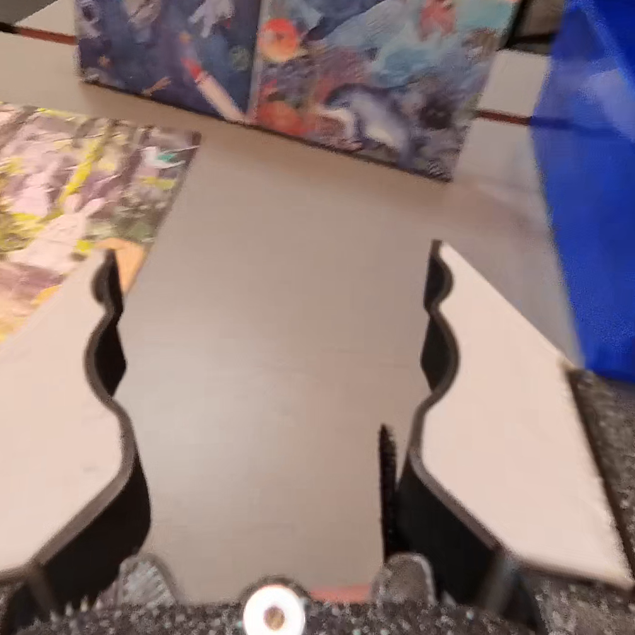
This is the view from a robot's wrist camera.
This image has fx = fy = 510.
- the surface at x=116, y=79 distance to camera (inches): 15
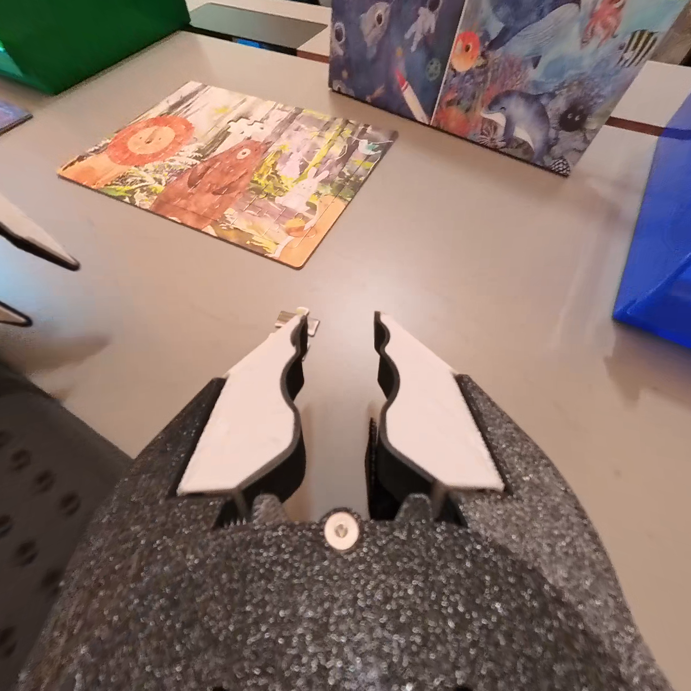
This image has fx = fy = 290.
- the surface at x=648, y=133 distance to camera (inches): 12
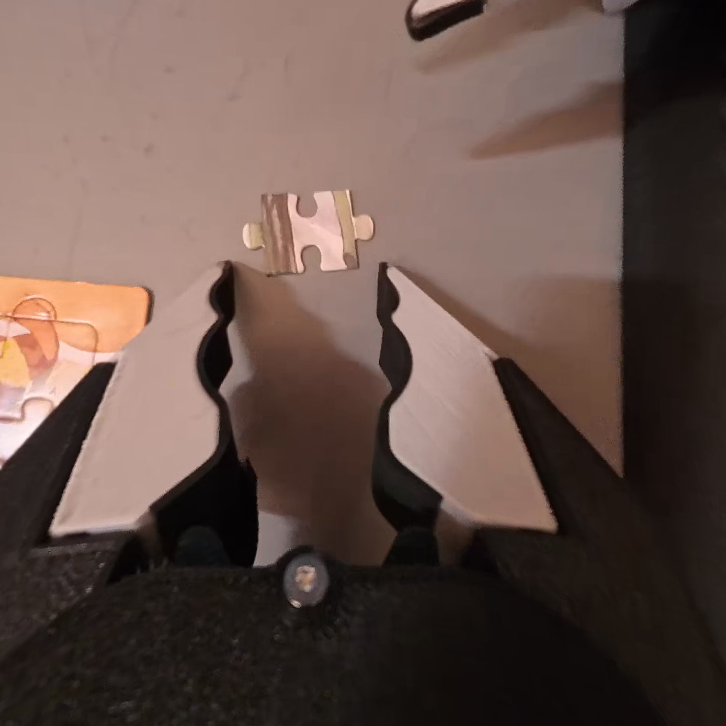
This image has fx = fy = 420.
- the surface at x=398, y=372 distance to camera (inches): 4
